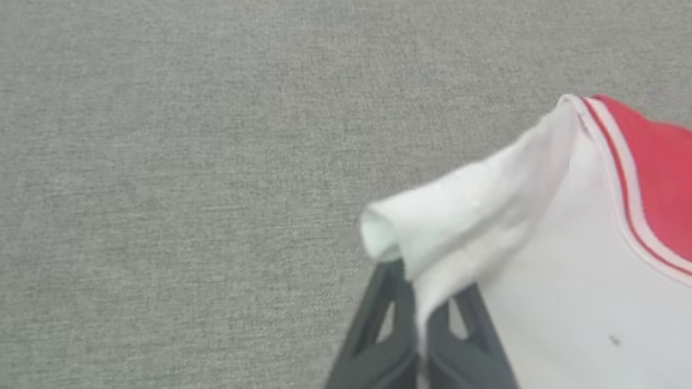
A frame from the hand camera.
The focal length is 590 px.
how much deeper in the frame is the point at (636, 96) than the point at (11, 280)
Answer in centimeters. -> 5.3 cm.
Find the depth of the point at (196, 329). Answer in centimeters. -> 20.1 cm.
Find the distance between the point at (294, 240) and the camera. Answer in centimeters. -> 22.2 cm.
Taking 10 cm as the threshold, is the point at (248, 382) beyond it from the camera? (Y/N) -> Y.
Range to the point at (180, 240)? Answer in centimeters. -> 22.3 cm.
